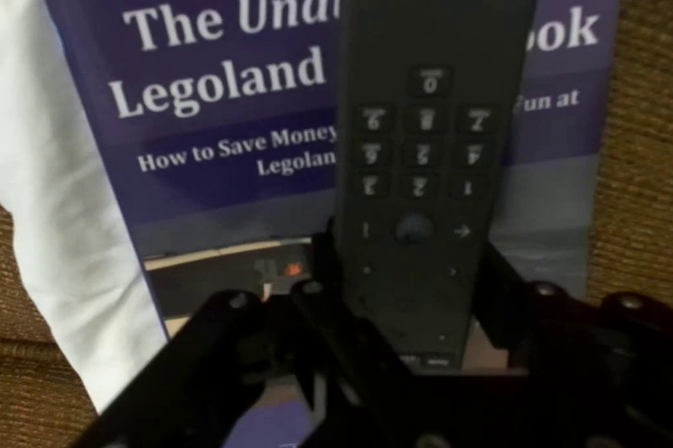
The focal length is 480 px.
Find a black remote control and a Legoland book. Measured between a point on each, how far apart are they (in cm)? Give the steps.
Black remote control: pixel (424, 174), depth ~ 13.1 cm
Legoland book: pixel (214, 109), depth ~ 14.3 cm
Difference in the image plane ~ 6.3 cm
Depth difference = 14.3 - 13.1 = 1.2 cm
Total distance = sqrt(difference in the image plane**2 + depth difference**2) = sqrt(6.3**2 + 1.2**2) = 6.4 cm
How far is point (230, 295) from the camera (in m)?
0.118
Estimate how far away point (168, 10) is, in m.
0.131
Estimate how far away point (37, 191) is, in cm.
15.1
